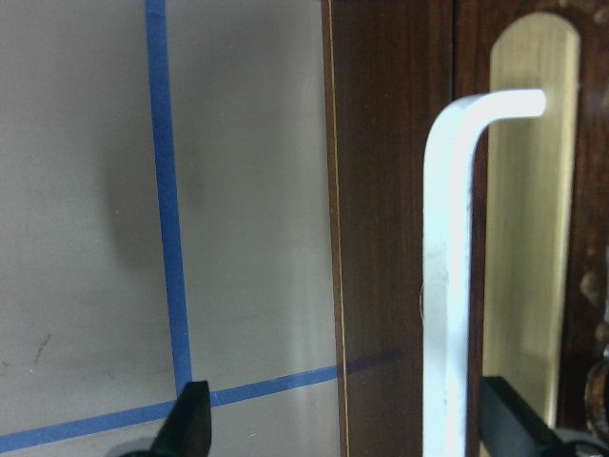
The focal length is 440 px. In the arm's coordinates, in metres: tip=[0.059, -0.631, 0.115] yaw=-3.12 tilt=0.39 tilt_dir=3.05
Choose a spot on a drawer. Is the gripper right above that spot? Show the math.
Drawer: pixel (592, 143)
Where the gripper would land: (254, 296)
Offset right in the image ≈ 0.048 m
Offset up in the image ≈ 0.085 m
Image right, in the arm's axes = (cos(yaw), sin(yaw)) = (cos(-3.12), sin(-3.12)) = (-1.000, -0.022)
Image up, in the arm's axes = (-sin(yaw), cos(yaw)) = (0.022, -1.000)
Move = offset right × image right + offset up × image up = 0.048 × (-1.000, -0.022) + 0.085 × (0.022, -1.000) = (-0.046, -0.086) m
New position = tip + move = (0.059, -0.631) + (-0.046, -0.086) = (0.013, -0.717) m
Length of the move = √((-0.046)² + (-0.086)²) = 0.098 m
Lined up (within 0.02 m)? 0.098 ≥ 0.02, so no
